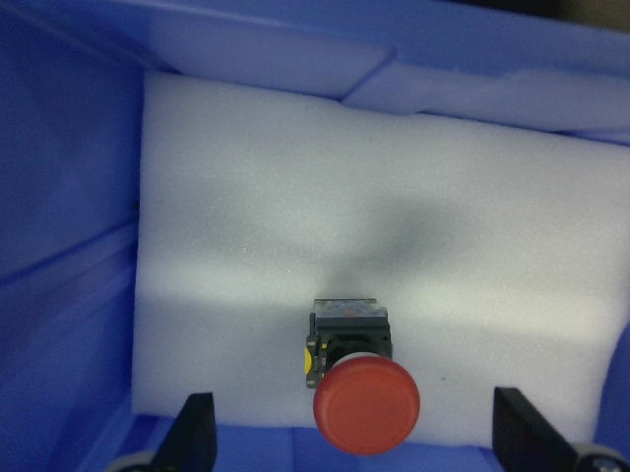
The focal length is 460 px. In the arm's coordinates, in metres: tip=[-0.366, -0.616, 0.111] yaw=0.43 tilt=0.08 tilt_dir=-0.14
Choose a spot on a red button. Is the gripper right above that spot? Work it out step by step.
Red button: pixel (363, 397)
Where the gripper would land: (350, 400)
Gap right in the picture ≈ 0.004 m
Gap up in the picture ≈ 0.000 m
Picture right, in the arm's axes = (cos(yaw), sin(yaw)) = (cos(0.43), sin(0.43)) = (0.909, 0.417)
Picture up, in the arm's axes = (-sin(yaw), cos(yaw)) = (-0.417, 0.909)
Move = gap right * picture right + gap up * picture up = 0.004 * (0.909, 0.417) + 0.000 * (-0.417, 0.909) = (0.004, 0.002) m
New position = tip + move = (-0.366, -0.616) + (0.004, 0.002) = (-0.362, -0.614) m
Distance to move = sqrt(0.004^2 + 0.002^2) = 0.004 m
Lined up (within 0.02 m)? 0.004 < 0.02, so yes
